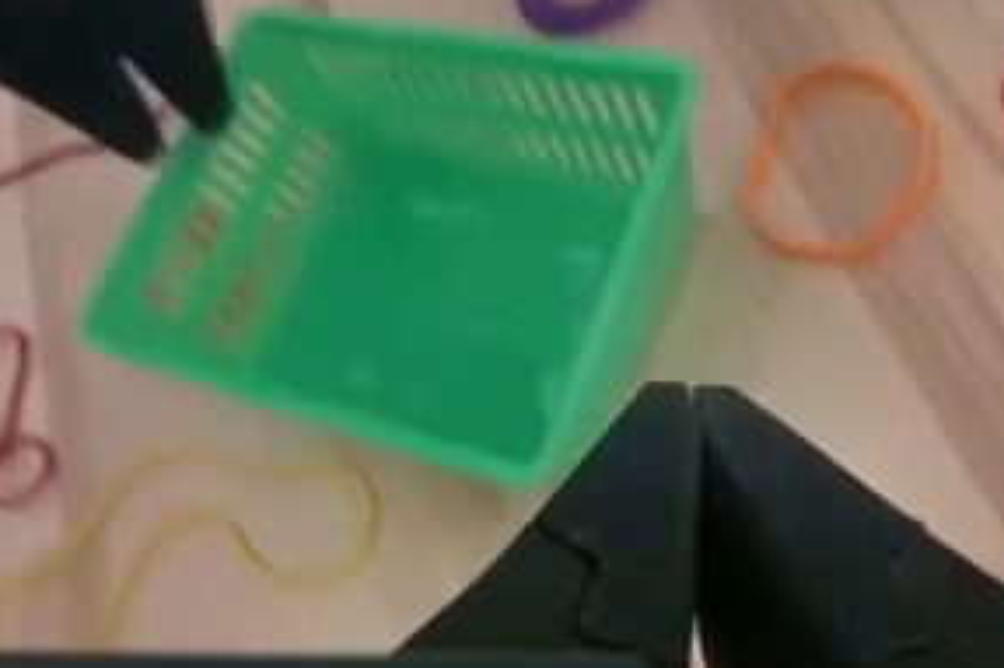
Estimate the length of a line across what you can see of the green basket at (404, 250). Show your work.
Real span ~ 14.8 cm
Opposite edges: (185, 138), (670, 299)
Apparent span = sqrt((670 - 185)**2 + (299 - 138)**2) = 511 px
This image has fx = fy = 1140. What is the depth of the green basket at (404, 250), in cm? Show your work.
Depth = focal length * real span / apparent span = 1140 * 14.8 / 511 = 33.0 cm
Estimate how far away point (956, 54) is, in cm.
32.6
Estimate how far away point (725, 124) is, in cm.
34.1
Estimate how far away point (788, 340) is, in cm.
30.3
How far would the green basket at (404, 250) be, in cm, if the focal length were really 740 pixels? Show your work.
Depth = focal length * real span / apparent span = 740 * 14.8 / 511 = 21.4 cm
